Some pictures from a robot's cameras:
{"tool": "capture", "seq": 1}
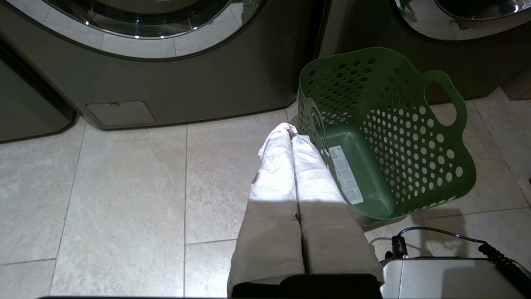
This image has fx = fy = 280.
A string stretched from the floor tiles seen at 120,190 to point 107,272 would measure 23 centimeters.
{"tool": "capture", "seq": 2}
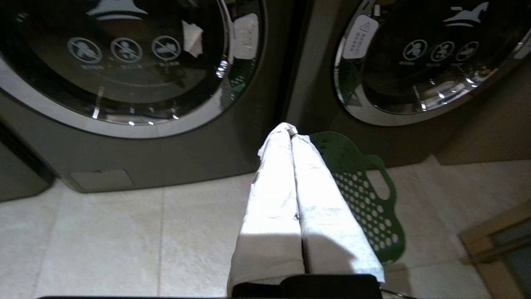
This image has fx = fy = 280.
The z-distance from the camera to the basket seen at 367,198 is 77 centimeters.
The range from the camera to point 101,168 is 82 centimeters.
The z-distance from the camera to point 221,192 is 100 centimeters.
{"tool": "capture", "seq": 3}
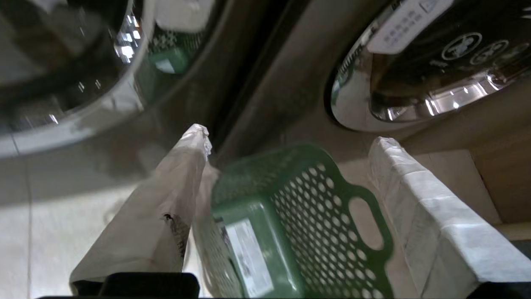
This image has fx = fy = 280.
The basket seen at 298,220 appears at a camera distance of 68 centimeters.
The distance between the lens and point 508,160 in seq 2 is 125 centimeters.
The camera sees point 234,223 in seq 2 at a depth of 94 centimeters.
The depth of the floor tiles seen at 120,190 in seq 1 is 81 centimeters.
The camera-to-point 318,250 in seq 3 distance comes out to 65 centimeters.
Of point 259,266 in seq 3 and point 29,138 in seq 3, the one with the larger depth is point 259,266 in seq 3.
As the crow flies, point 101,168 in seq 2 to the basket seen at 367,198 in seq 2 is 78 centimeters.
